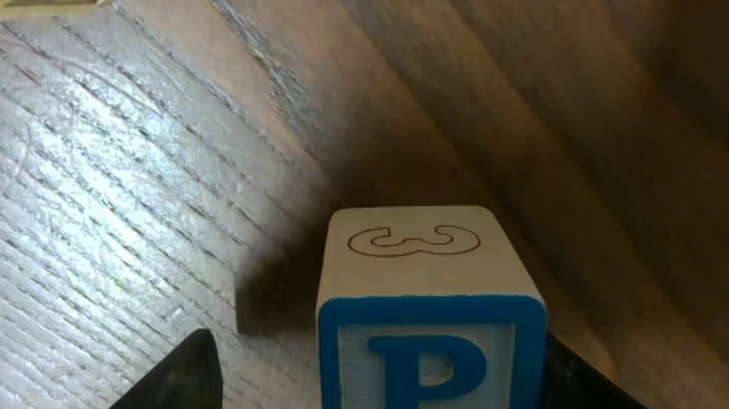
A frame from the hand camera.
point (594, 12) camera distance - 0.082 metres
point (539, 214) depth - 0.095 metres
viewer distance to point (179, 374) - 0.076 metres
